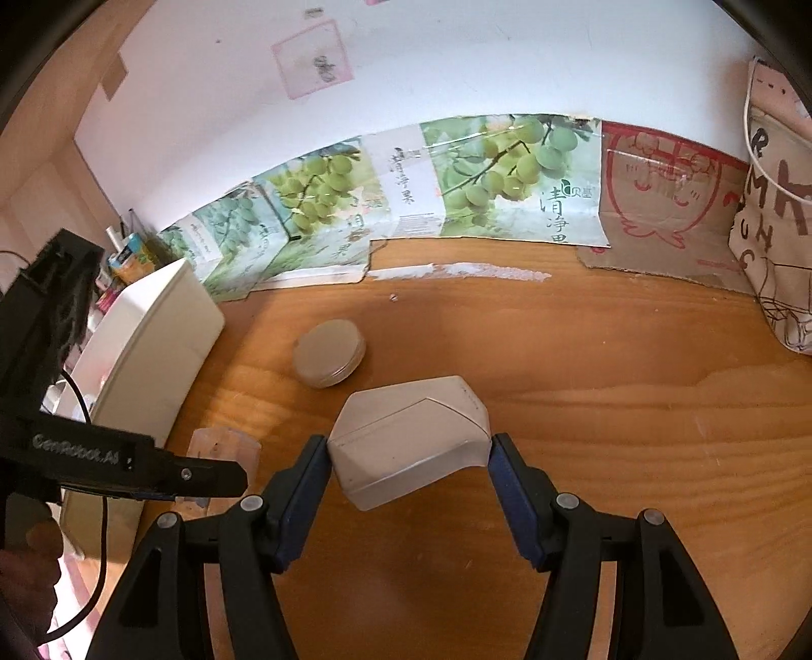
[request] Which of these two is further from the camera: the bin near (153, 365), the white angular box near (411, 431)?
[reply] The bin
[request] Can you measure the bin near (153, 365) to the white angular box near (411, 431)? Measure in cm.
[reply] 25.1 cm
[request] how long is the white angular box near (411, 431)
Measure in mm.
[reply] 58 mm
